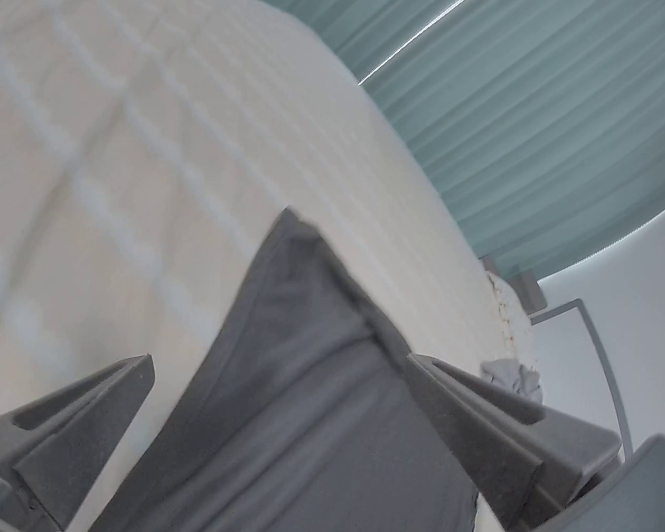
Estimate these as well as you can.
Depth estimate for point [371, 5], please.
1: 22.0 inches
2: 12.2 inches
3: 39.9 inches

3

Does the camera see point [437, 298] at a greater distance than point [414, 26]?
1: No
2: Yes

1

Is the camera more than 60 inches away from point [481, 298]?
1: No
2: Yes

1

